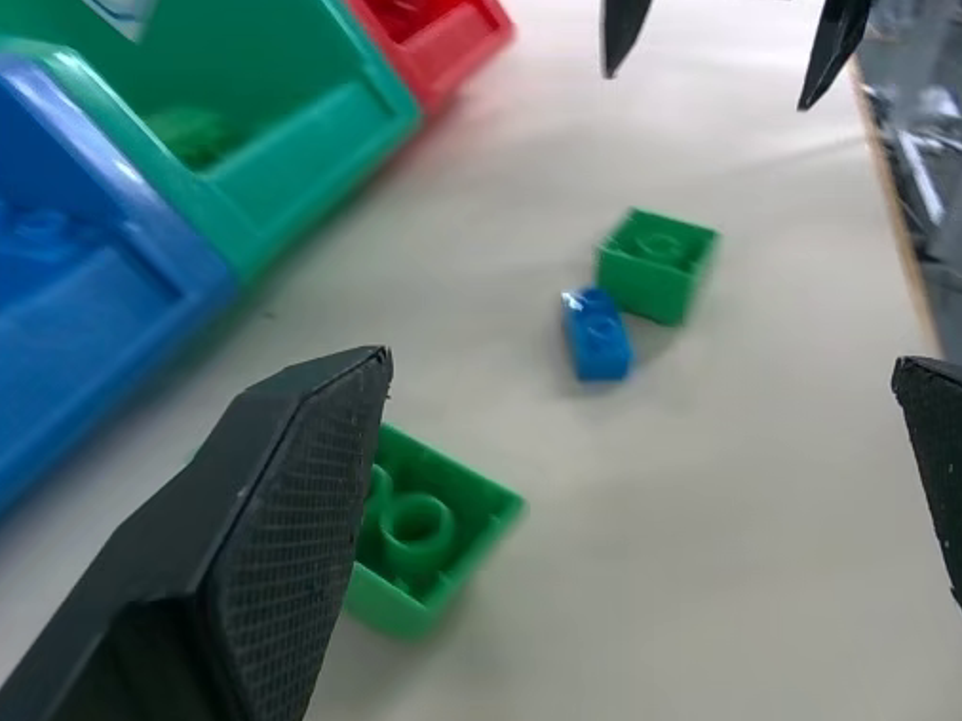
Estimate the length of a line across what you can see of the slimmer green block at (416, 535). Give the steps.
Actual size ≈ 3.5 cm
Endpoints: (368, 625), (456, 462)
Size in the image = √((456 - 368)² + (625 - 462)²) = 185 px
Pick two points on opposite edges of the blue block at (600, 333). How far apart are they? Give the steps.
Actual size ≈ 1.7 cm
Endpoints: (569, 342), (624, 327)
Size in the image = √((624 - 569)² + (342 - 327)²) = 57 px
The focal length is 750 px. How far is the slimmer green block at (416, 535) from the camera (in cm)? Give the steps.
Distance from the camera = focal length · actual size / size in the image = 750 · 3.5 / 185 = 14.2 cm
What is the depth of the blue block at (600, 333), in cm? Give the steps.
Distance from the camera = focal length · actual size / size in the image = 750 · 1.7 / 57 = 22.4 cm
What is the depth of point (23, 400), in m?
0.146
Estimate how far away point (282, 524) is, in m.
0.068
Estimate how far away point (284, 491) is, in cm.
6.8
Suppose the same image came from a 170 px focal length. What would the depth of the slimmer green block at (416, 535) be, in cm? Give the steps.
Distance from the camera = focal length · actual size / size in the image = 170 · 3.5 / 185 = 3.2 cm
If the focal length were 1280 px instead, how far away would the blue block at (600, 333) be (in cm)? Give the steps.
Distance from the camera = focal length · actual size / size in the image = 1280 · 1.7 / 57 = 38.2 cm
